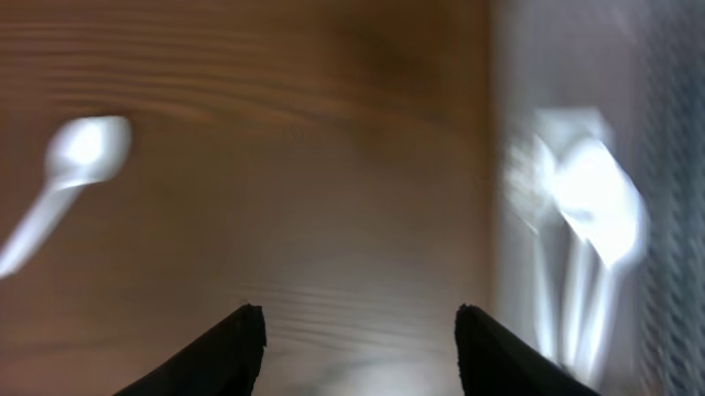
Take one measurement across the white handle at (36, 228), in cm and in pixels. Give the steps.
Actual size ≈ 2.4 cm
Edges: (23, 218), (46, 235)
Apparent size = √((46 - 23)² + (235 - 218)²) = 29 px
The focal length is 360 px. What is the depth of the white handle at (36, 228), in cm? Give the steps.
Depth = focal length × actual size / apparent size = 360 × 2.4 / 29 = 29.8 cm
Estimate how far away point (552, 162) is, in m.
0.266
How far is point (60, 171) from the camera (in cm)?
28.6
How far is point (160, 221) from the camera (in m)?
0.285
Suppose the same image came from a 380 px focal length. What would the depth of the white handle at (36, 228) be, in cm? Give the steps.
Depth = focal length × actual size / apparent size = 380 × 2.4 / 29 = 31.4 cm
